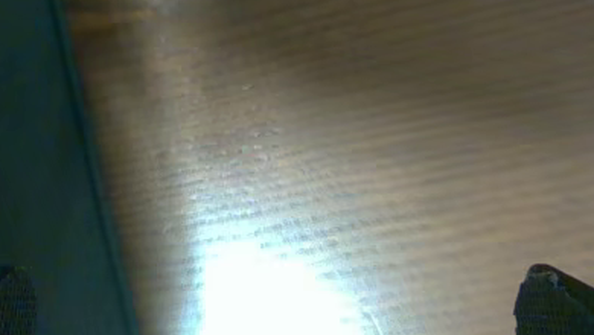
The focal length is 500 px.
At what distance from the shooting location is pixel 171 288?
18.3 centimetres

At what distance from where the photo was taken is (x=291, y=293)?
18.3cm

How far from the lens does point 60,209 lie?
0.154 meters

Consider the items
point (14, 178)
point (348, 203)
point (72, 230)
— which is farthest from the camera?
point (348, 203)

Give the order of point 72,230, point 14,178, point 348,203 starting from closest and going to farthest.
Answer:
point 14,178
point 72,230
point 348,203

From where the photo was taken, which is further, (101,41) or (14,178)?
(101,41)

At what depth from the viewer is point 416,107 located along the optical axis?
0.174 meters

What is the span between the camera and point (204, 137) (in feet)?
0.577

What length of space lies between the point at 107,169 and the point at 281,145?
0.064m

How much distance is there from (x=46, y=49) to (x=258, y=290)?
0.369ft

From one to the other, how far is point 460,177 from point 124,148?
4.74 inches

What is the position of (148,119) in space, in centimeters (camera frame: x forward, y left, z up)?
(17.5, 5.4, 1.7)

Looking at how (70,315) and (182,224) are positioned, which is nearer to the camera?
(70,315)

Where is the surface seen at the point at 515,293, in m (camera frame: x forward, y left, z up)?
(0.182, -0.077, -0.044)

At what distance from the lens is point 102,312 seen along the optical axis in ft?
0.548

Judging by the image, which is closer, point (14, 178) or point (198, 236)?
point (14, 178)

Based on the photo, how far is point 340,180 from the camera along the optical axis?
17.7cm

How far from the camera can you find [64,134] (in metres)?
0.163

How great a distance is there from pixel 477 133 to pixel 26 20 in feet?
0.515

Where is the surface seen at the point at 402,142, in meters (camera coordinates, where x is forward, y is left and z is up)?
(0.176, -0.037, 0.009)

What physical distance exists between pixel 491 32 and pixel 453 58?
1.6 cm

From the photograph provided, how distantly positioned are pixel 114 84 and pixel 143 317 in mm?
86

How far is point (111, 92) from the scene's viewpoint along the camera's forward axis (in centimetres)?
17.4
